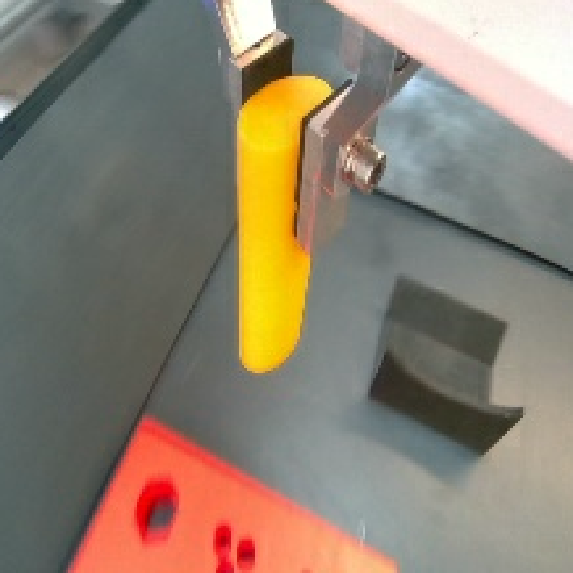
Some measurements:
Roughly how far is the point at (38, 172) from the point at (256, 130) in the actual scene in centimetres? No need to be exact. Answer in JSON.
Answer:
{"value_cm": 31}
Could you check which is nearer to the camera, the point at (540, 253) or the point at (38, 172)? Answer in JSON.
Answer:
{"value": "point at (38, 172)"}
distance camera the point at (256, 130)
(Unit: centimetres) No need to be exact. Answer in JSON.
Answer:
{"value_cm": 13}
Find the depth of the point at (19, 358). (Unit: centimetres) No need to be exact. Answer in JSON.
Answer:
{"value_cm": 33}
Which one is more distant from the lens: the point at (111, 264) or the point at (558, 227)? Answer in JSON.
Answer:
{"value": "point at (558, 227)"}
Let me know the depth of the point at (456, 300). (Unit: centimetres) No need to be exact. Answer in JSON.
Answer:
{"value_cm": 46}
